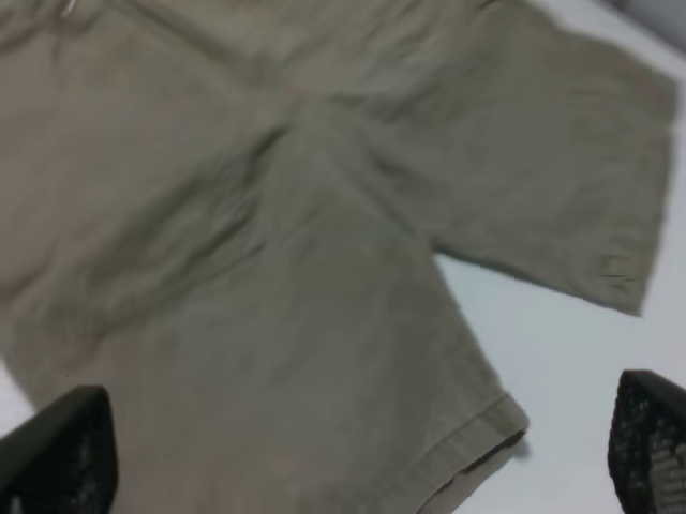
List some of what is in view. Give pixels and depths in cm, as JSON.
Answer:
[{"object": "jeans", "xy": [268, 268], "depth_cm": 40.0}]

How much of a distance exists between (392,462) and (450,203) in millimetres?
180

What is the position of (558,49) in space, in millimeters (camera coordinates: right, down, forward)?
(174, -169, 521)

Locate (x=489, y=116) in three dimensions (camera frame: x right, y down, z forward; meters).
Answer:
(0.112, -0.109, 0.488)

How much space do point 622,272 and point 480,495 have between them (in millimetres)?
189

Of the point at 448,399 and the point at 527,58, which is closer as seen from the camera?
the point at 448,399

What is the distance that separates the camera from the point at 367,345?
39.4 cm

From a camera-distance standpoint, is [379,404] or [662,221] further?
[662,221]

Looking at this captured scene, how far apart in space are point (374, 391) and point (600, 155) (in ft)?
0.855

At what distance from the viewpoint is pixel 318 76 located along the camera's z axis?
456mm

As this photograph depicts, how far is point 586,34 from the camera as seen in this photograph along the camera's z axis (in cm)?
52.7

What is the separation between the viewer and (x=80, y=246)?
369 millimetres

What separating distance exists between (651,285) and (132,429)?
354mm

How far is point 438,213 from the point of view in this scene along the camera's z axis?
443 millimetres

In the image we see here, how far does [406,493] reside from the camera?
364 mm

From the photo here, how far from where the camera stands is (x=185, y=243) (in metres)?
0.387

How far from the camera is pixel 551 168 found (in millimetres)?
479
